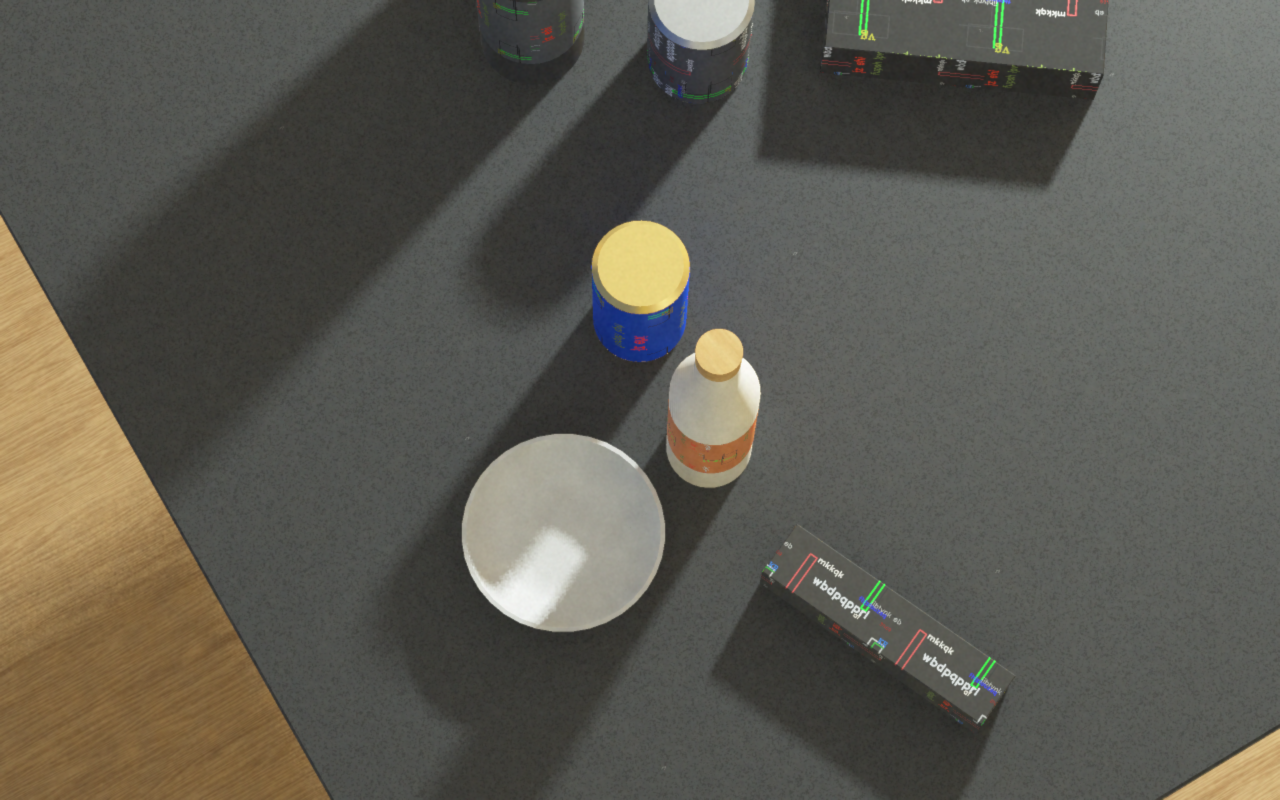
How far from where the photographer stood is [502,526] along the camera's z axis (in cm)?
210.8

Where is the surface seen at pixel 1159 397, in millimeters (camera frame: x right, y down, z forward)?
(367, -2, 2144)

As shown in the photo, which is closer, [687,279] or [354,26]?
[687,279]

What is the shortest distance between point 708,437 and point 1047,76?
39.6 cm

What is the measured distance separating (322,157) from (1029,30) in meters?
0.52

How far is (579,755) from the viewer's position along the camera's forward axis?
2.07 meters

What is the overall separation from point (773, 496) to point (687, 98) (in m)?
0.30

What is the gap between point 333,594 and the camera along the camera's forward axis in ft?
6.89

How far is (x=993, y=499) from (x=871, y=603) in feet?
0.42

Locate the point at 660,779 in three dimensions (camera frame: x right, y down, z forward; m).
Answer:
(0.014, 0.259, 2.068)

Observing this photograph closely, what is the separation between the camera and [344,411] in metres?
2.14

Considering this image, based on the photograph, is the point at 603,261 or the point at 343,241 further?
the point at 343,241

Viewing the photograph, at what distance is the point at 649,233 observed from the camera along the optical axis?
2046 mm

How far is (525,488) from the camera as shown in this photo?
2114 mm

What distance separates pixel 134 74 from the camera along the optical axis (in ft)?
7.24

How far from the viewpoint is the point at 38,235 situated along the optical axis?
7.123 ft

